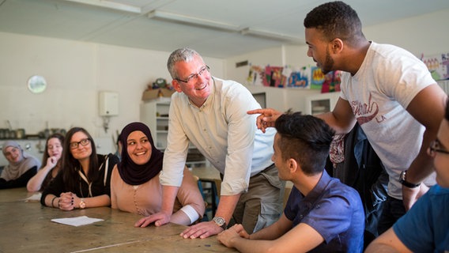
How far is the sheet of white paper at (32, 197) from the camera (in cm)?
328.7
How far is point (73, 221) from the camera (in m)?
2.211
